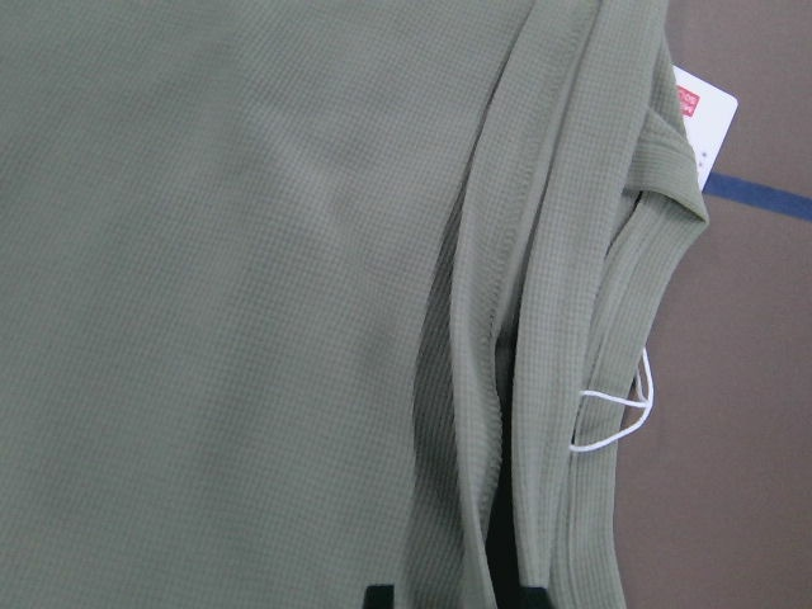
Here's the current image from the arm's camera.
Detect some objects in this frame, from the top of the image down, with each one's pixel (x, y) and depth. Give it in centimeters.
1. white card tag: [708, 111], 23.8 cm
2. gray-green waffle fabric garment: [305, 303], 19.9 cm
3. white string loop: [645, 401], 21.1 cm

